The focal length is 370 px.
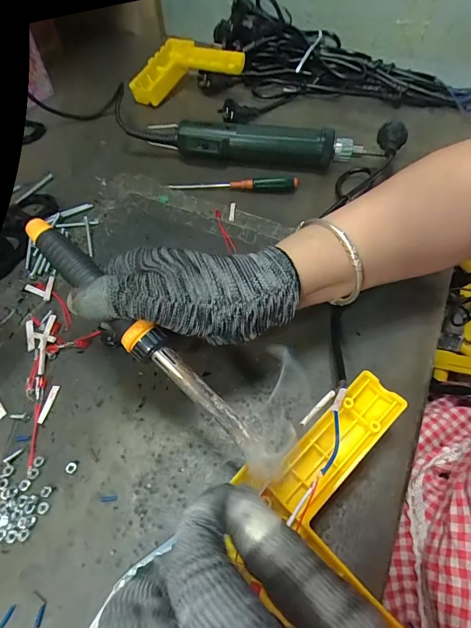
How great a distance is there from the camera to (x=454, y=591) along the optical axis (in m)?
0.21

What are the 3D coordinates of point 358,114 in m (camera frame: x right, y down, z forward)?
(0.178, -0.287, 0.532)

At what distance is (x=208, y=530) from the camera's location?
13.6 cm

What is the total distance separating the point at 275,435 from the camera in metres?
0.27

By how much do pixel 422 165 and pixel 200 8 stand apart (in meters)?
0.67

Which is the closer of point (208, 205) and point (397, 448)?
point (397, 448)

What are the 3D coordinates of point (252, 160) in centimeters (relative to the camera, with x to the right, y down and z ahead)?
(2.1, -18.6, 44.7)

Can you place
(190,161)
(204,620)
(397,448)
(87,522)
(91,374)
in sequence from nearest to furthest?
(204,620)
(87,522)
(397,448)
(91,374)
(190,161)

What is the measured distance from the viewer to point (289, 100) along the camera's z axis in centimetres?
55.5

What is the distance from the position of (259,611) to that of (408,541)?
207mm

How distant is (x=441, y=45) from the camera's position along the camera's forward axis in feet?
1.78

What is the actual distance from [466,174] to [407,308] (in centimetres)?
11.8

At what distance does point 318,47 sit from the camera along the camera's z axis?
22.59 inches

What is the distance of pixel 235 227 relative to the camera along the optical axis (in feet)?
1.28

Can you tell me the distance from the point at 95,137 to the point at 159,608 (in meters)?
0.52

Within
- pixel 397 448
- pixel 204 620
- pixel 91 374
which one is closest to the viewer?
pixel 204 620

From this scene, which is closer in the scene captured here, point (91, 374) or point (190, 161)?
point (91, 374)

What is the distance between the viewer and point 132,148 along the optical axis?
480 mm

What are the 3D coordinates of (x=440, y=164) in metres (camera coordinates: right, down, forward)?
(0.145, -0.106, 0.261)

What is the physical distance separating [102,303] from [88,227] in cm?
22.6

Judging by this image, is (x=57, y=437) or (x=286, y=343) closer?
(x=57, y=437)

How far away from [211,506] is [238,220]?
0.31m

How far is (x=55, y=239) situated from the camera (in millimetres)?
233
